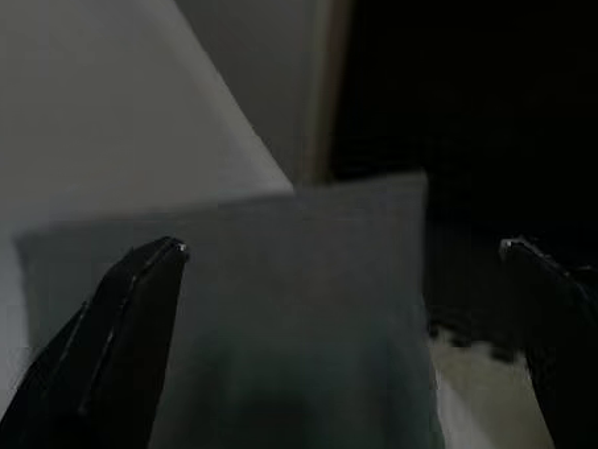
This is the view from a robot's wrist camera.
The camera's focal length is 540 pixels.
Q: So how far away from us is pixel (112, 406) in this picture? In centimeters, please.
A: 7.5
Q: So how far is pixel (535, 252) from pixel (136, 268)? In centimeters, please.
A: 7.4
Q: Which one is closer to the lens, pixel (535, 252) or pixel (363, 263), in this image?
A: pixel (535, 252)
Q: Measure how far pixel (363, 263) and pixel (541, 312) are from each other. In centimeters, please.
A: 21.5
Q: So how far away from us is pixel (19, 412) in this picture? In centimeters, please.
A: 7.2
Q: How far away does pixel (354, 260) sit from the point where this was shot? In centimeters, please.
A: 31.1
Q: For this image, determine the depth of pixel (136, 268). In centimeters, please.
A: 9.2
